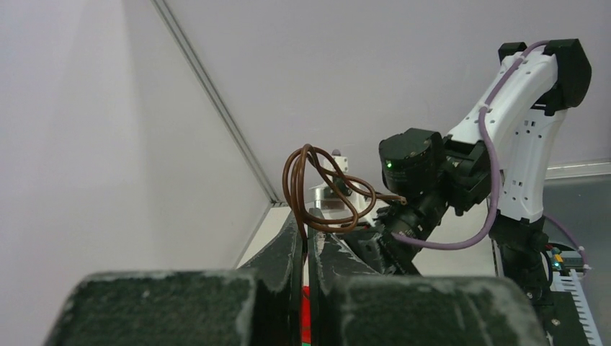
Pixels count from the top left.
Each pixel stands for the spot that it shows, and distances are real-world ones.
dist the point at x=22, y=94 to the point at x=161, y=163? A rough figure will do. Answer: The vector from the point at x=22, y=94 to the point at x=161, y=163 has a length of 31 cm.
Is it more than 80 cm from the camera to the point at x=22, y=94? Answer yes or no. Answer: no
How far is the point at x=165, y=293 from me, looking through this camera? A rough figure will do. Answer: In this image, the depth of the point at x=165, y=293 is roughly 3 cm.
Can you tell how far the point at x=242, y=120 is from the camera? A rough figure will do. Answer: The range from the camera to the point at x=242, y=120 is 103 cm.
